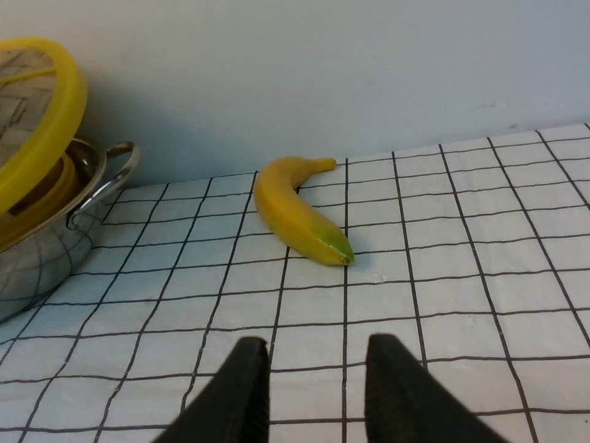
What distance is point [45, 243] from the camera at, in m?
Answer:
0.41 m
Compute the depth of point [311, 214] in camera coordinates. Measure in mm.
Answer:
430 mm
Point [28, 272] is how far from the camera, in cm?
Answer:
41 cm
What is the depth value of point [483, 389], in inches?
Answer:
12 in
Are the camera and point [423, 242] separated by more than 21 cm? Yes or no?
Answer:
yes
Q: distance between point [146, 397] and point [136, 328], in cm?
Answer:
7 cm
